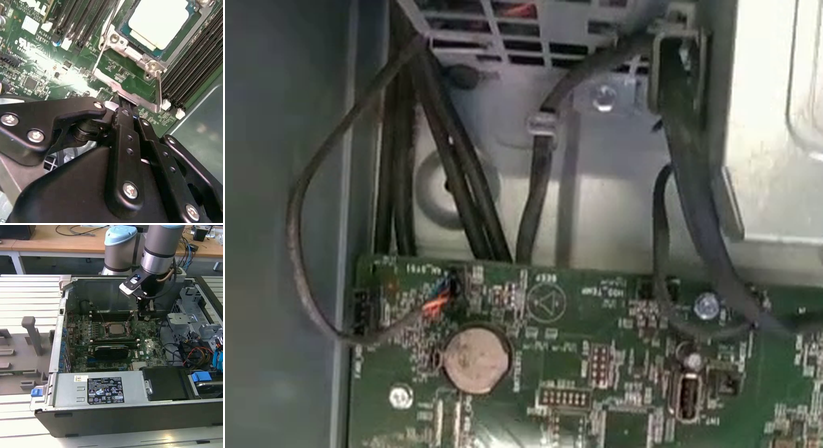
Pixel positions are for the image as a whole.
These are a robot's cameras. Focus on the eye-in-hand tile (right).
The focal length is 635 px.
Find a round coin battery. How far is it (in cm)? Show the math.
Location: (478, 359)
Edges: (453, 383), (501, 334)
Size in the image = √((501 − 453)² + (383 − 334)²) = 69 px
Actual size ≈ 2.2 cm
Depth = focal length × actual size / size in the image = 635 × 2.2 / 69 = 20.2 cm
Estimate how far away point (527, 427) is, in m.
0.205
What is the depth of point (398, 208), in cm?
21.3
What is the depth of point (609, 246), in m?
0.215
